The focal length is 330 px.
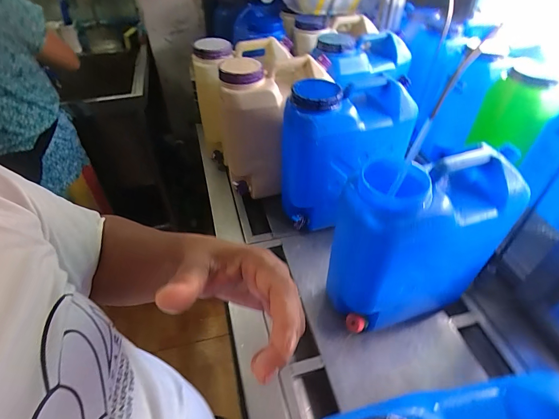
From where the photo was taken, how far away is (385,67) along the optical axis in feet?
3.770

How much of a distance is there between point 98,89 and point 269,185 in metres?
1.007

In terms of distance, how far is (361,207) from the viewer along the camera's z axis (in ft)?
1.937

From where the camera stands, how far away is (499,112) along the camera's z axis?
108.9 cm

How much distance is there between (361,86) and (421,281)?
1.651ft

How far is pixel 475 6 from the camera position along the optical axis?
1.446m

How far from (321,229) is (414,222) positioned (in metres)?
0.521

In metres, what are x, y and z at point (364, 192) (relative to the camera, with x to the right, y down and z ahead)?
(0.145, -0.029, 0.569)

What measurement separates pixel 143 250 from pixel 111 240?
0.043 m

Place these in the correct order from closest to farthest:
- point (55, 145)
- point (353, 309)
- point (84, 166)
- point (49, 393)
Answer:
point (49, 393) < point (353, 309) < point (55, 145) < point (84, 166)

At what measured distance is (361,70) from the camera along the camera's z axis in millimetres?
1126

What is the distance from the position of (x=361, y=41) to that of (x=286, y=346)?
1169 millimetres

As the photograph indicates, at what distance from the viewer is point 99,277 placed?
14.57 inches

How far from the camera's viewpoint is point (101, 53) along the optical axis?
1.699 meters

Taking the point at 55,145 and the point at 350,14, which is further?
the point at 350,14

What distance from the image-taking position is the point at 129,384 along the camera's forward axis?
0.995 ft

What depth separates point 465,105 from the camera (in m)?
1.142

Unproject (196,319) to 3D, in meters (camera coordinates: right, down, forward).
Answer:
(-0.392, 0.520, 1.577)

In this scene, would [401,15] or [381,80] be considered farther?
[401,15]

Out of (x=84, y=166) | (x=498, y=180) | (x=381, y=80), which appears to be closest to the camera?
(x=498, y=180)

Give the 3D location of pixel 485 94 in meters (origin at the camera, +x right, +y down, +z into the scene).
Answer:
(0.668, -0.374, 1.083)

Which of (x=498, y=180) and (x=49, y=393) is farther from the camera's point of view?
(x=498, y=180)
